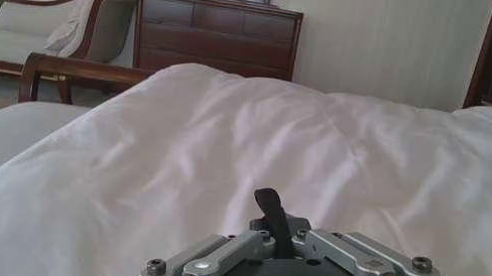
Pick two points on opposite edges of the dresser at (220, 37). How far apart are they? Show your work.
True span ≈ 114.4 cm
Opposite edges: (135, 28), (297, 46)
Span in pixels = √((297 − 135)² + (46 − 28)²) = 163 px
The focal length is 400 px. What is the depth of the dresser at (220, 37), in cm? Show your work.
Distance = focal length × true span ÷ span in pixels = 400 × 114.4 ÷ 163 = 280.7 cm
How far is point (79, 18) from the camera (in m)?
2.596
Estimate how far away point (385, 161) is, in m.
0.723
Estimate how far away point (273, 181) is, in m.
0.560
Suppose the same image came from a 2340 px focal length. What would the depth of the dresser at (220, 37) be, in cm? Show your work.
Distance = focal length × true span ÷ span in pixels = 2340 × 114.4 ÷ 163 = 1642.3 cm
